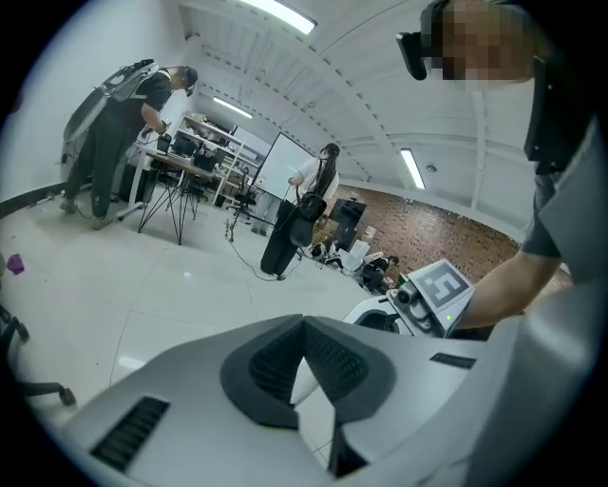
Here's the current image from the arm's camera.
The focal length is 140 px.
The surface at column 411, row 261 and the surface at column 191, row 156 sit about 7.24 meters from each other.
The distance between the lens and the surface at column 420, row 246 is 3.24 meters.
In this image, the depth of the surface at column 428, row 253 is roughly 3.04 meters.
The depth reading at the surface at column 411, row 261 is 3.33 meters.
